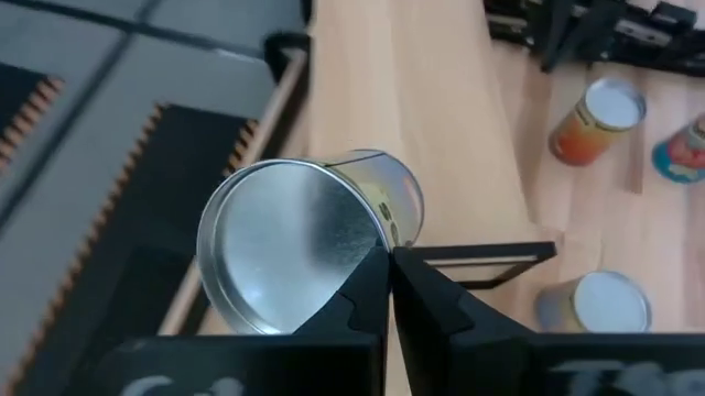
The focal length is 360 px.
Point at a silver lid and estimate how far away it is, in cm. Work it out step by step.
Position in the image: (615, 103)
Opposite edges: (595, 82), (636, 123)
Span in the image = √((636 − 595)² + (123 − 82)²) = 58 px
Physical span ≈ 6.4 cm
Distance = focal length × physical span ÷ span in the image = 360 × 6.4 ÷ 58 = 39.7 cm
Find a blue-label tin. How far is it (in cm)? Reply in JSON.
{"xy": [679, 152], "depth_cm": 43.4}
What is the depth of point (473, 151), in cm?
33.5
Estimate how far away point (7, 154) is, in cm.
147.9
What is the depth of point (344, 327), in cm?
6.0
